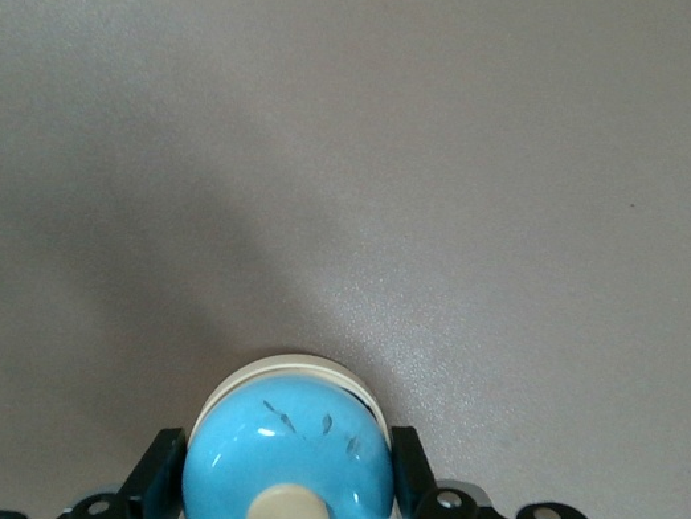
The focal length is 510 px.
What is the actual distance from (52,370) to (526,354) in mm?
150

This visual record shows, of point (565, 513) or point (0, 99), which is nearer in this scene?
point (565, 513)

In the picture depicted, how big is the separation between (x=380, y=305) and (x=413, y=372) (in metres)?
0.024

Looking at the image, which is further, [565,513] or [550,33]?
[550,33]

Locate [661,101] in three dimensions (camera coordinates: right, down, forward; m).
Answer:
(0.110, -0.055, 0.183)

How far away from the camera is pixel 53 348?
0.147 metres

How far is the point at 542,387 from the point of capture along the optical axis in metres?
0.174

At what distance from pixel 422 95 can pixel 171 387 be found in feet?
0.400

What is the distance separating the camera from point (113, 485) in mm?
147

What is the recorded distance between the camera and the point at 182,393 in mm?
154

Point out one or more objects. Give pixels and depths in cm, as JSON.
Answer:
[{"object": "blue bell", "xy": [289, 479], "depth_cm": 11.9}]

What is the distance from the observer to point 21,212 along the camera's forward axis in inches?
5.77

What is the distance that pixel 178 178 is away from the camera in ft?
0.507

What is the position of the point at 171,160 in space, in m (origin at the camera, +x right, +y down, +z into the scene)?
(-0.053, -0.030, 0.154)

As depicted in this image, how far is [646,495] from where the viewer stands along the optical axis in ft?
0.587

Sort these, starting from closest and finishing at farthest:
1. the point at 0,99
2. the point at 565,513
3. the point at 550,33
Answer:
the point at 565,513 < the point at 0,99 < the point at 550,33

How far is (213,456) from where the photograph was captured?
0.407ft

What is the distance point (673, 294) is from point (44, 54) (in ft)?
0.722
